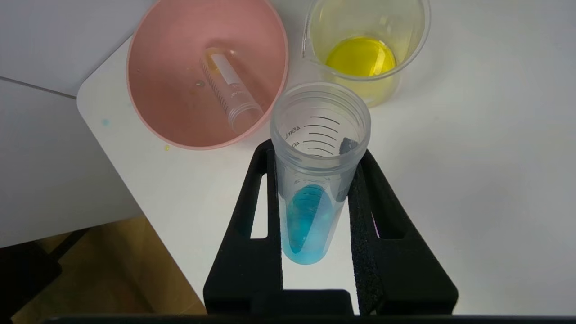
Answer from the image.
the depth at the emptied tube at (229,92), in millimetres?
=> 261 mm
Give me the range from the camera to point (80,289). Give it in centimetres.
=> 126.7 cm
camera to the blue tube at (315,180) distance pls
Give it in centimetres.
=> 10.3 cm
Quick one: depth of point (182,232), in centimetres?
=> 33.4 cm
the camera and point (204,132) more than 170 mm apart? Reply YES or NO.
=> YES
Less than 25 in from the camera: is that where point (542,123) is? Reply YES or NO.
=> YES
